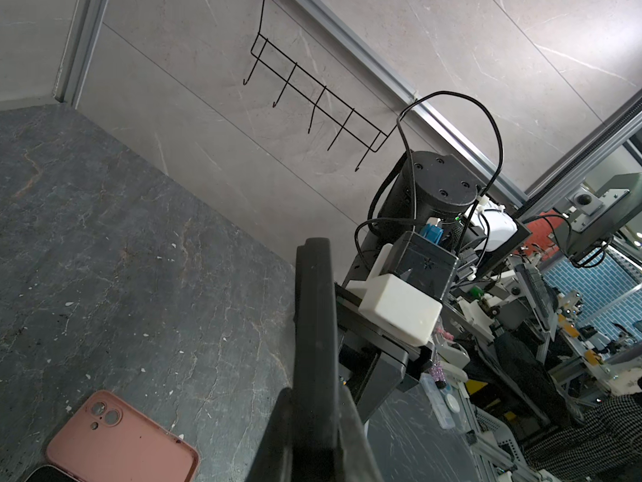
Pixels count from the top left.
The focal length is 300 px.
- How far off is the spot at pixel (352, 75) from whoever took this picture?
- 64.3 centimeters
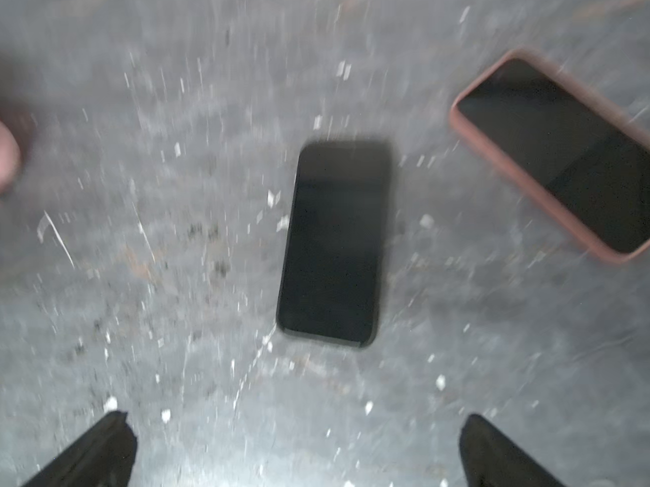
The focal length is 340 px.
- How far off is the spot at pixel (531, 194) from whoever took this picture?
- 24.1 centimeters
